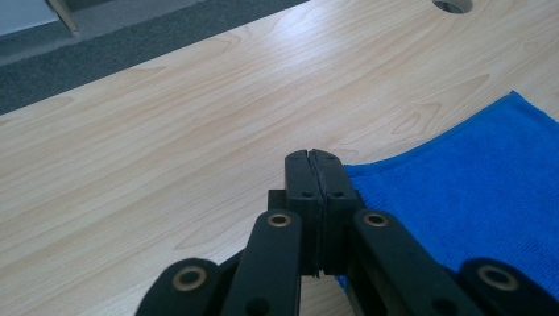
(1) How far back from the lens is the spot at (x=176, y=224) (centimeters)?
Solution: 20.3cm
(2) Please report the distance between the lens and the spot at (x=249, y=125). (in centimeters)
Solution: 24.6cm
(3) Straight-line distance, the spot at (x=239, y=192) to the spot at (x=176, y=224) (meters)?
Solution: 0.050m
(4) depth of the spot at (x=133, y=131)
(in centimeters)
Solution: 24.0cm
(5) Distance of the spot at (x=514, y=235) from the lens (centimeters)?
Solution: 20.4cm
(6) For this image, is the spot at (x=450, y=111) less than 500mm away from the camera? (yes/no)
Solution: yes
